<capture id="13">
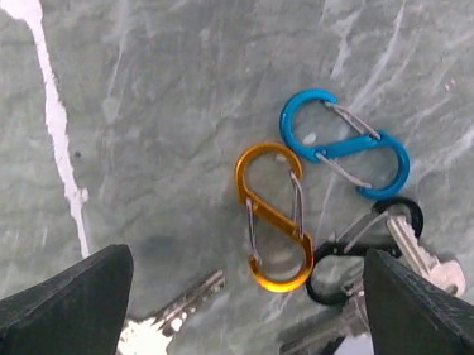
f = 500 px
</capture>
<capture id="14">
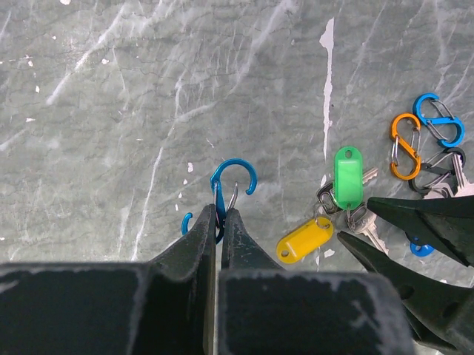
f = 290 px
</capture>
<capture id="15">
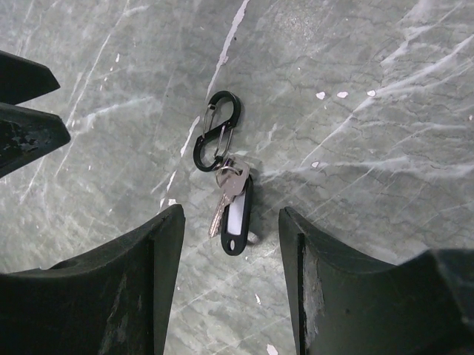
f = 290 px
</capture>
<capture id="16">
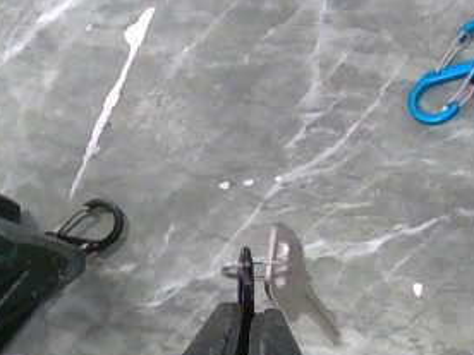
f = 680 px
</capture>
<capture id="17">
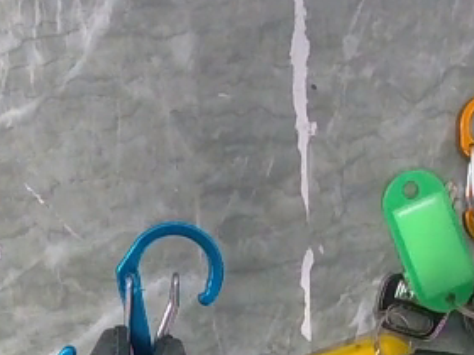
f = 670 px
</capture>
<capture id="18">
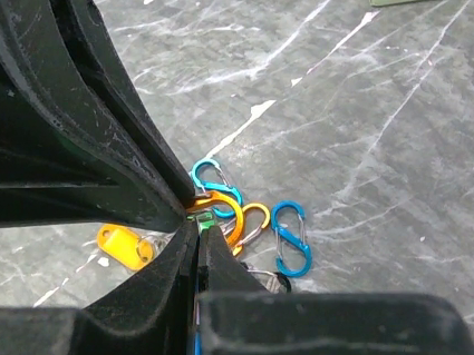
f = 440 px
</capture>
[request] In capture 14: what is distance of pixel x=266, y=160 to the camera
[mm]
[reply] 214 mm.
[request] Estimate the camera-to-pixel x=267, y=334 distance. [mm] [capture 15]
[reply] 168 mm.
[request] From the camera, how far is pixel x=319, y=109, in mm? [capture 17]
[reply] 222 mm.
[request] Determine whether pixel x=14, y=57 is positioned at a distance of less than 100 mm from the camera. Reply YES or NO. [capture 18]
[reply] YES.
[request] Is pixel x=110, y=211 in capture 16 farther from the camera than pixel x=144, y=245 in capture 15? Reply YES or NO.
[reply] YES.
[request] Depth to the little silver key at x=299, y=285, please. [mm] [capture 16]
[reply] 271 mm.
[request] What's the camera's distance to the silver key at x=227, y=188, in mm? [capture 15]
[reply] 177 mm.
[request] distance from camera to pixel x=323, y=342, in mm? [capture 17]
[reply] 222 mm.
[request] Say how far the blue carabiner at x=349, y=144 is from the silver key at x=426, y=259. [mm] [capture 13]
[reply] 54 mm.
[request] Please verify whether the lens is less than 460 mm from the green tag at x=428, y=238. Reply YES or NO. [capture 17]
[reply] YES.
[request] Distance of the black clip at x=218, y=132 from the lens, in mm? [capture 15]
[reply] 179 mm.
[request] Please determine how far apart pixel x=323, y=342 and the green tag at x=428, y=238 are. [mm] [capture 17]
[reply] 48 mm.
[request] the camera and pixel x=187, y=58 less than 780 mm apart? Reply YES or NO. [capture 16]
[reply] YES.
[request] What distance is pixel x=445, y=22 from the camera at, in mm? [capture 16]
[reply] 288 mm.
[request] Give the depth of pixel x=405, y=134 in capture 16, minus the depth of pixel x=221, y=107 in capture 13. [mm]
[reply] 117 mm.
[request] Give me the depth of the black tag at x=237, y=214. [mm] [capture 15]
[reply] 166 mm.
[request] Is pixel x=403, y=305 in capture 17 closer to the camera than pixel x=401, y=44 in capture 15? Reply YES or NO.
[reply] NO.
